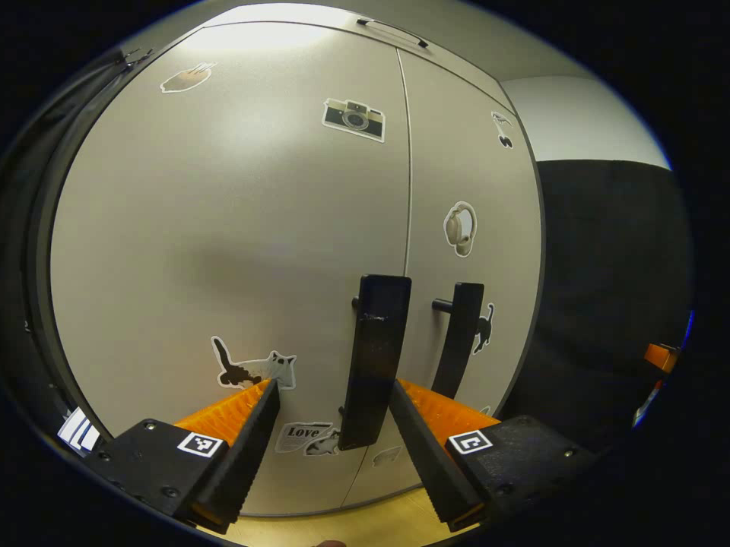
Determine whether the spot at (292, 454) is positioned at a distance of less than 3 inches from the camera.
Options: Yes | No
No
Depth comparison between the spot at (289, 293) and the spot at (472, 155): which is farther?
Options: the spot at (289, 293) | the spot at (472, 155)
the spot at (472, 155)
Please compare the spot at (222, 257) and the spot at (506, 395) and say which is nearer to the camera.
Options: the spot at (222, 257) | the spot at (506, 395)
the spot at (222, 257)
What's the depth of the spot at (227, 315) in this frame?
Options: 4.4 inches | 2.1 inches
4.4 inches
Length of the straight line joining the spot at (222, 257) and the spot at (472, 155)?
Options: 9.3 inches | 17.0 inches
9.3 inches
What's the z-distance of the spot at (319, 124) from the camera?
Options: 2.9 inches | 8.7 inches | 1.7 inches | 5.0 inches
5.0 inches
Between the spot at (292, 454) and the spot at (506, 395), what's the distance?
Options: 27.5 inches | 12.5 inches
12.5 inches
How far is the spot at (289, 293) from the spot at (227, 315)?
Options: 2.4 inches | 0.9 inches | 0.6 inches | 1.5 inches
1.5 inches
